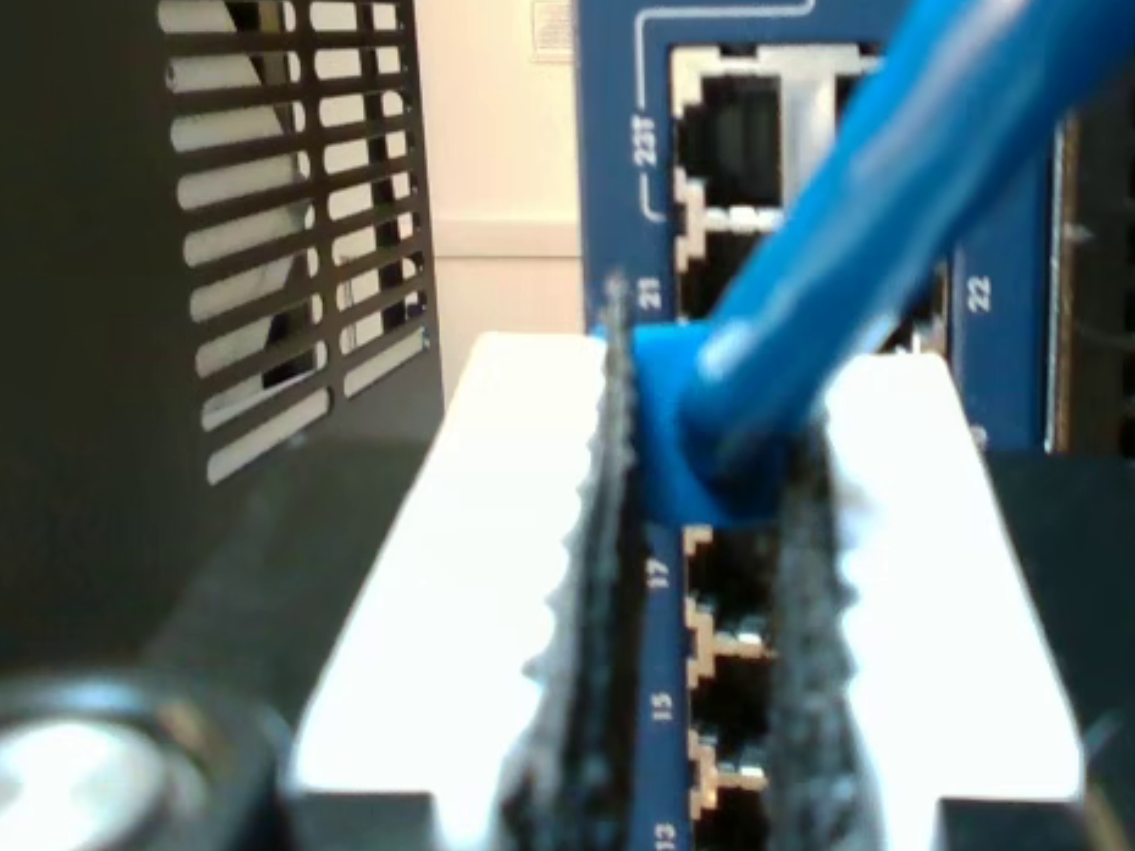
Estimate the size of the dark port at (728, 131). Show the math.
True size ~ 1.2 cm
Edge pixels: (728, 76), (728, 206)
Size in pixels = 206 - 76 = 130 px
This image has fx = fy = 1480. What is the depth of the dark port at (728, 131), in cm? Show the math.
Distance = focal length * true size / size in pixels = 1480 * 1.2 / 130 = 13.7 cm
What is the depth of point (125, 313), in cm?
34.7
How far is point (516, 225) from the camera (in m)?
2.301
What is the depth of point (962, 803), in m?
0.063
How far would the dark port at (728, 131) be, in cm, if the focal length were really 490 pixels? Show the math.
Distance = focal length * true size / size in pixels = 490 * 1.2 / 130 = 4.5 cm
